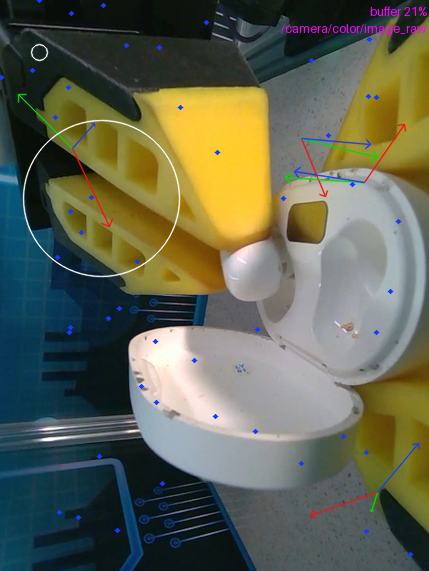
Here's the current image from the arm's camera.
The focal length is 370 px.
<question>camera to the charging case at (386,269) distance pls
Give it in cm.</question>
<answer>5.5cm.</answer>
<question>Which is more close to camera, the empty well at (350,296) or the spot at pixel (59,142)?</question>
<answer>The empty well at (350,296).</answer>
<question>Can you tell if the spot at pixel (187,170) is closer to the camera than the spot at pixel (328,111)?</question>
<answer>Yes.</answer>
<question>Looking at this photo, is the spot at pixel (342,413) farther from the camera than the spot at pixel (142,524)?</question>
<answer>No.</answer>
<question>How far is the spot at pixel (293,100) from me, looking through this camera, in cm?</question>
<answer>51.2cm.</answer>
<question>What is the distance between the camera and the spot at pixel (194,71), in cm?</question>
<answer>8.3cm.</answer>
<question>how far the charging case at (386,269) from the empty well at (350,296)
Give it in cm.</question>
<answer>1.1cm.</answer>
